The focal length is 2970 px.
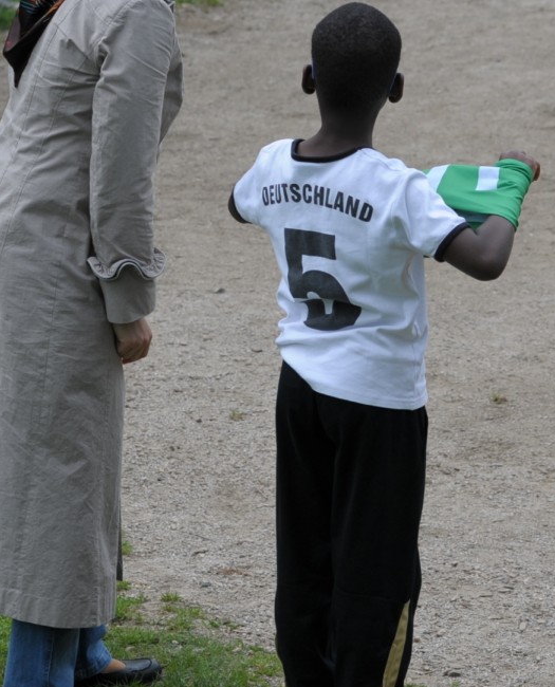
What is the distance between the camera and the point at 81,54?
6104 mm

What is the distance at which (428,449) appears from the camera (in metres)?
10.3

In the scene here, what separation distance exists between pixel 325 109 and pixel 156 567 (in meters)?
3.24

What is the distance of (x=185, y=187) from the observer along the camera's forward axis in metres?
15.1

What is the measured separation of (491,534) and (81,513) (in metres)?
3.00

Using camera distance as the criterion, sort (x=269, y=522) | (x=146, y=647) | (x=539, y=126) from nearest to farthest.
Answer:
1. (x=146, y=647)
2. (x=269, y=522)
3. (x=539, y=126)

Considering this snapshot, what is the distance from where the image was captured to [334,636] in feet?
20.8

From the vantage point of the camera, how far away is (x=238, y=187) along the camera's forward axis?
6.19 meters

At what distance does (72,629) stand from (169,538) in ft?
8.54

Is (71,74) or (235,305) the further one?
(235,305)

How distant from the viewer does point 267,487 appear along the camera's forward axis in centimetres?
985

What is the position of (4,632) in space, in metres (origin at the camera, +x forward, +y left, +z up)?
(7.85, 0.72, -0.77)

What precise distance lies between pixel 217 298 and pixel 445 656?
16.1ft

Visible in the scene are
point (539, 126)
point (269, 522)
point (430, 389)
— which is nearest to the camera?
point (269, 522)

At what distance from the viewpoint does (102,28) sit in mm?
6010

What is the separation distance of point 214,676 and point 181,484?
242 centimetres

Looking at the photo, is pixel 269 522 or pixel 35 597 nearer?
pixel 35 597

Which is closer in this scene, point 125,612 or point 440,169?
point 440,169

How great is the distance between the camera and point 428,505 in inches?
379

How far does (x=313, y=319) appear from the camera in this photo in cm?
607

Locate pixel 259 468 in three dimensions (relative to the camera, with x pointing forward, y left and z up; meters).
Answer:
(10.11, 0.06, -0.43)

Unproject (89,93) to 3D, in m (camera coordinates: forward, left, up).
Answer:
(6.16, 0.39, 0.52)

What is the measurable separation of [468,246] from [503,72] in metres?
12.2
